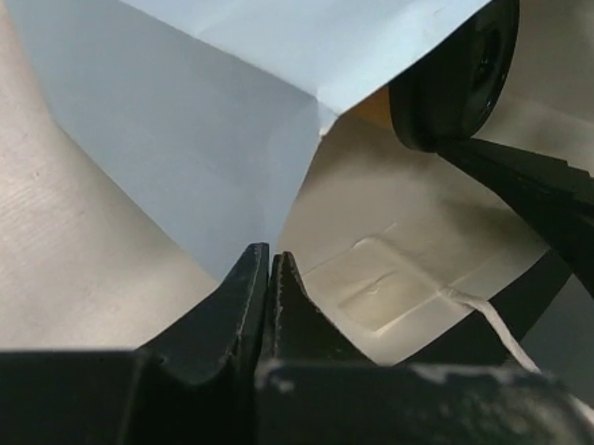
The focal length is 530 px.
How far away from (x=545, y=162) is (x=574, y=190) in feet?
0.092

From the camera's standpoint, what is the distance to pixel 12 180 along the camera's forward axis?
315mm

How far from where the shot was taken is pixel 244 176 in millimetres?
140

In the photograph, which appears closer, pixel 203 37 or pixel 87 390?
pixel 87 390

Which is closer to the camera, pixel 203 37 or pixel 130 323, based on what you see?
pixel 203 37

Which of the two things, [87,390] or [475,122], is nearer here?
[87,390]

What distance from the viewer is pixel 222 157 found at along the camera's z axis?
14.6 cm

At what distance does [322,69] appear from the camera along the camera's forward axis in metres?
0.109

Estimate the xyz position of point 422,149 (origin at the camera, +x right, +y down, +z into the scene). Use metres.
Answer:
(0.054, -0.031, 0.228)

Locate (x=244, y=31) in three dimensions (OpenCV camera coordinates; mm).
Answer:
(-13, -46, 127)

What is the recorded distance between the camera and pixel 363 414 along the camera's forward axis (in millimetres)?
32

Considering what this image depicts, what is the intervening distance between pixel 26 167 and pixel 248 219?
0.232 metres

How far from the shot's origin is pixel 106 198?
0.338 m

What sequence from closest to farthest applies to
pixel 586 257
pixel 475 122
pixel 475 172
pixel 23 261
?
pixel 586 257, pixel 475 172, pixel 475 122, pixel 23 261

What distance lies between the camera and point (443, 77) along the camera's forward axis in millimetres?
204

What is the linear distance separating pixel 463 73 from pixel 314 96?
122mm

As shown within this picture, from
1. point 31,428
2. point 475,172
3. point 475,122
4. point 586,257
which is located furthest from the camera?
point 475,122

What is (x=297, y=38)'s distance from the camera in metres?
0.121

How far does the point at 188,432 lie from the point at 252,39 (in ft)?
0.317

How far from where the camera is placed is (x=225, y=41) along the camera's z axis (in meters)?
0.125

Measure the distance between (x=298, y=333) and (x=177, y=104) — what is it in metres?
0.092

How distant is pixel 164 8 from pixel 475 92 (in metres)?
0.138

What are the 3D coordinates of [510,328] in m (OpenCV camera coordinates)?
(0.191, 0.094, 0.480)
